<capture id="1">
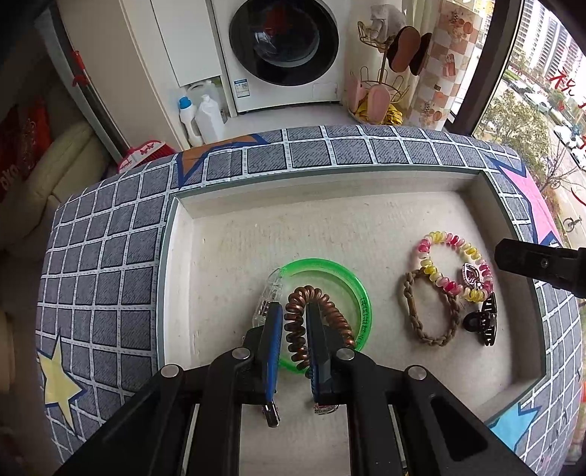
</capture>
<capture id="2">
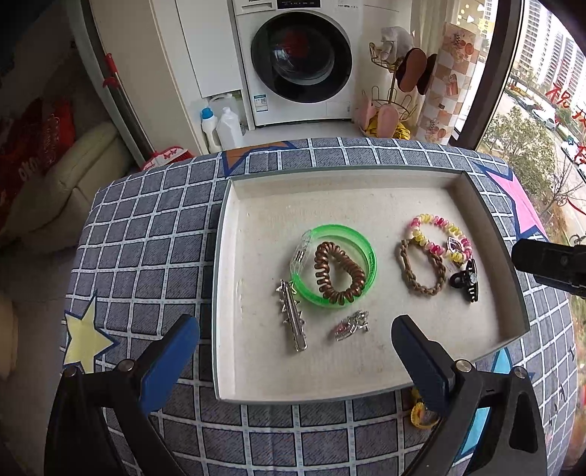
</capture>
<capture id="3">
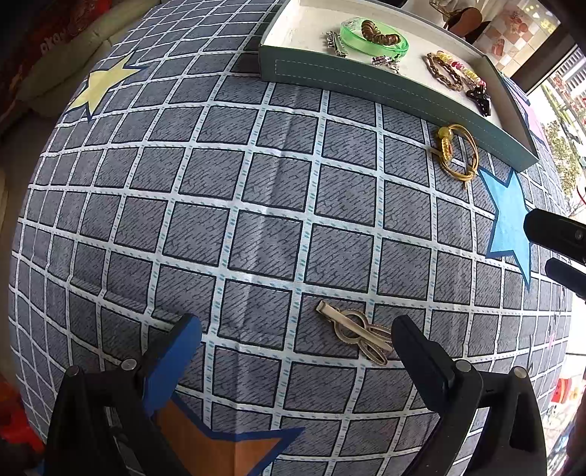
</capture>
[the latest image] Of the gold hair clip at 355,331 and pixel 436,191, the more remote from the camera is pixel 436,191.
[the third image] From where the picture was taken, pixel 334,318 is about 12 cm away.
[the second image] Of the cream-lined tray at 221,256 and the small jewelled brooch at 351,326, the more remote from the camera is the cream-lined tray.
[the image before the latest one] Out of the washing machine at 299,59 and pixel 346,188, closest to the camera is pixel 346,188.
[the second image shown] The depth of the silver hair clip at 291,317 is 18 cm.
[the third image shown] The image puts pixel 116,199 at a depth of 13 cm.
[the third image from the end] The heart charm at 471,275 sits 15 cm from the camera.
